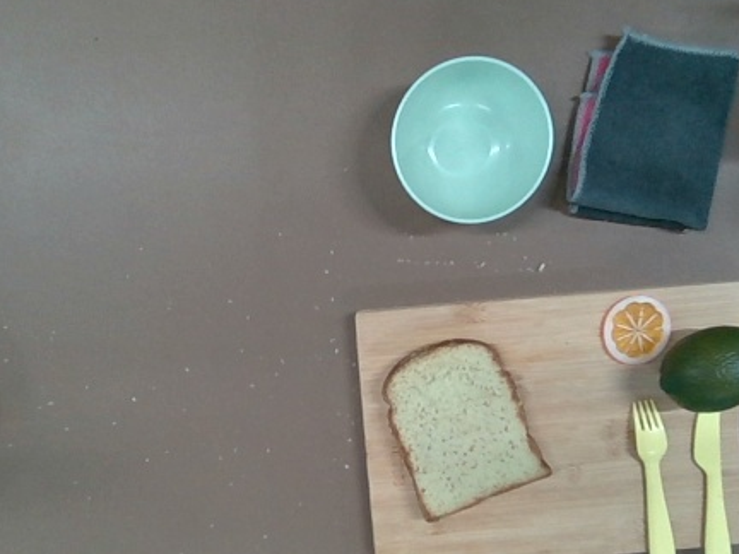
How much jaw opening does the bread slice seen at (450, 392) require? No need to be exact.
Around 107mm.
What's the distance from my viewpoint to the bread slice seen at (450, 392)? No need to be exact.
Around 544mm.
